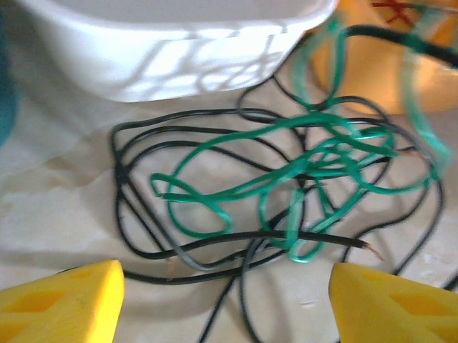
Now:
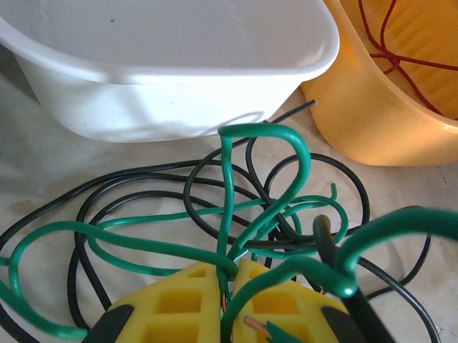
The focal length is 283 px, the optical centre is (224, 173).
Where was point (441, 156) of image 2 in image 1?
[441, 101]
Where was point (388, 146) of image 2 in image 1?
[389, 93]
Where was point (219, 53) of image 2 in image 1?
[221, 10]
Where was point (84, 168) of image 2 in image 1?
[105, 127]
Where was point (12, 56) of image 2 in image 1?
[24, 24]
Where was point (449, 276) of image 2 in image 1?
[444, 213]
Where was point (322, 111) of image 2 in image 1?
[324, 64]
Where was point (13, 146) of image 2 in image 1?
[39, 109]
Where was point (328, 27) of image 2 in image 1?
out of view
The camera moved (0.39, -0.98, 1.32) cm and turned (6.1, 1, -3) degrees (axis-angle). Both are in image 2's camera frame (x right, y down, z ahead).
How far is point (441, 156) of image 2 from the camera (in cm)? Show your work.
Match in image 1: (441, 101)
Lens distortion: small
Corrected for the turn = (441, 101) rotated by (-6.1, -1, 3) degrees = (432, 144)
Parallax in y = 144 − 156 = -12 px
Pixels from centre = 144 − 173 = -29 px
Depth = (focal length × move down − pixels from centre × move ahead) / parallax = (283 × (-0.98) − (-29) × 1.32) / (-12) = (-277.34 − (-38.28)) / (-12) = -239.06 / (-12) = 19.9 cm
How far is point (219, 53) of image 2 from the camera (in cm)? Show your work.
Match in image 1: (221, 10)
Lens distortion: small
Corrected for the turn = (221, 10) rotated by (-6.1, -1, 3) degrees = (224, 48)
Parallax in x = 224 − 219 = 5 px, too small to triangulate
Estimated depth ≈ 20.7 cm
